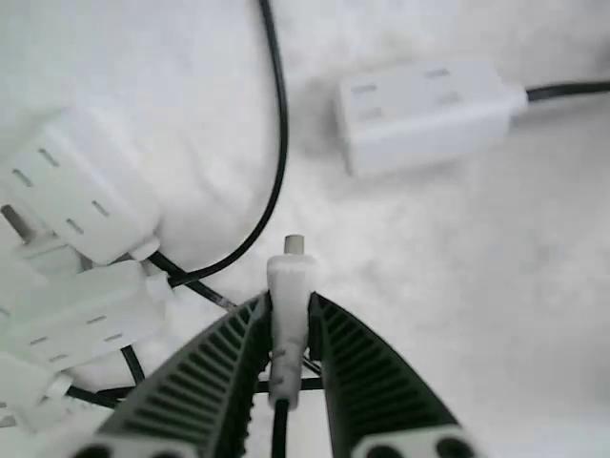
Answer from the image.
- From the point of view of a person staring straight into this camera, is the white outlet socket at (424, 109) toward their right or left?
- left
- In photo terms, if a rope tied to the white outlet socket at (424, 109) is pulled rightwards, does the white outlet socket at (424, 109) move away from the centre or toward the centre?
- away from the centre
